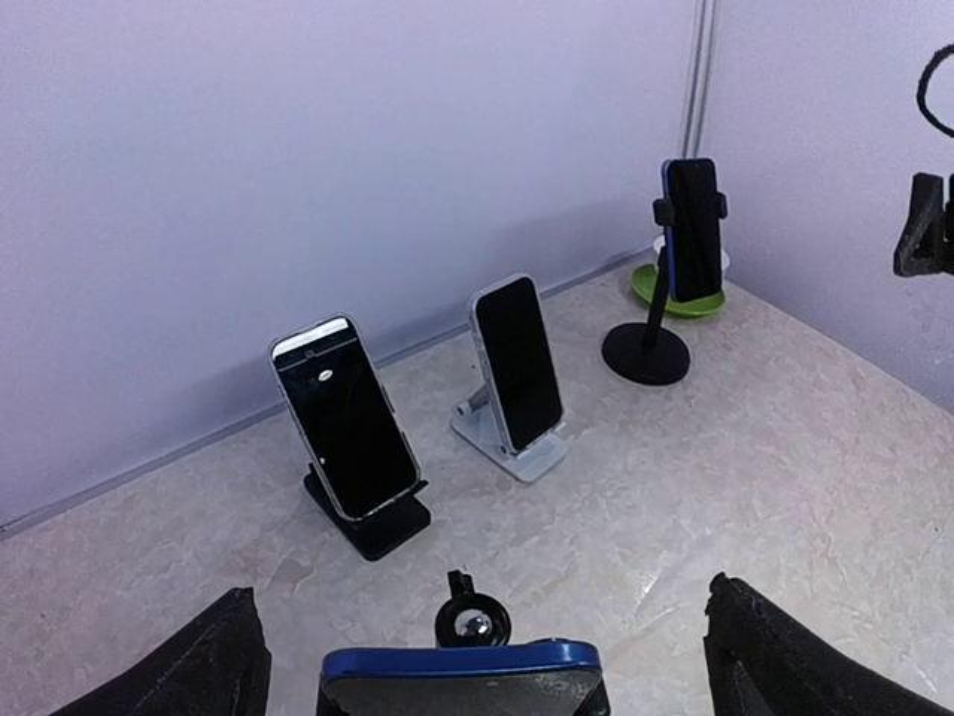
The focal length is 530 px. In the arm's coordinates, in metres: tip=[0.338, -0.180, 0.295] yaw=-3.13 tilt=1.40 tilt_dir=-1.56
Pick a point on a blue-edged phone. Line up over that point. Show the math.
Blue-edged phone: pixel (509, 671)
Spot straight below the gripper: (483, 666)
Offset right in the image ≈ 0.006 m
Offset up in the image ≈ -0.001 m
Image right, in the arm's axes = (cos(yaw), sin(yaw)) = (cos(-3.13), sin(-3.13)) = (-1.000, -0.012)
Image up, in the arm's axes = (-sin(yaw), cos(yaw)) = (0.012, -1.000)
Move = offset right × image right + offset up × image up = 0.006 × (-1.000, -0.012) + (-0.001) × (0.012, -1.000) = (-0.006, 0.001) m
Target = tip + move = (0.338, -0.180) + (-0.006, 0.001) = (0.332, -0.179) m
Distance to move = √((-0.006)² + 0.001²) = 0.006 m
Lined up to begin with (within 0.02 m)? 0.006 < 0.02, so yes
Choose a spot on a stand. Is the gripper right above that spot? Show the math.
Stand: pixel (376, 536)
Spot straight below the gripper: (483, 666)
Offset right in the image ≈ -0.086 m
Offset up in the image ≈ 0.210 m
Image right, in the arm's axes = (cos(yaw), sin(yaw)) = (cos(-3.13), sin(-3.13)) = (-1.000, -0.012)
Image up, in the arm's axes = (-sin(yaw), cos(yaw)) = (0.012, -1.000)
Move = offset right × image right + offset up × image up = -0.086 × (-1.000, -0.012) + 0.210 × (0.012, -1.000) = (0.089, -0.209) m
Target = tip + move = (0.338, -0.180) + (0.089, -0.209) = (0.427, -0.389) m
Distance to move = √(0.089² + (-0.209)²) = 0.227 m
Lined up (within 0.02 m)? 0.227 ≥ 0.02, so no
